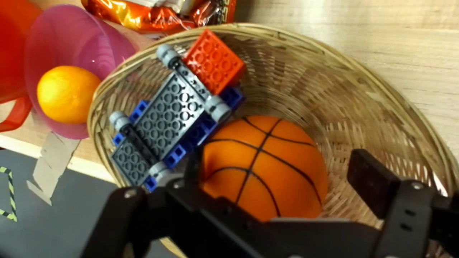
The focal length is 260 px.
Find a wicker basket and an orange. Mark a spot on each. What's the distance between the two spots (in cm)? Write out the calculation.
Wicker basket: at (359, 71), depth ≈ 13.1 cm
Orange: at (67, 94), depth ≈ 22.7 cm
Difference in the image plane ≈ 20.4 cm
Depth difference = 22.7 - 13.1 = 9.6 cm
Straight-line distance = sqrt(difference in the image plane^2 + depth difference^2) = sqrt(20.4^2 + 9.6^2) = 22.5 cm
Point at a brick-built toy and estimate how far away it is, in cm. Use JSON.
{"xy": [171, 114], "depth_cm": 15.7}
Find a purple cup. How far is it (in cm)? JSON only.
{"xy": [77, 39], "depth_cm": 25.7}
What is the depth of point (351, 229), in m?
0.090
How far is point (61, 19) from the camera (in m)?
0.236
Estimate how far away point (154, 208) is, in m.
0.107
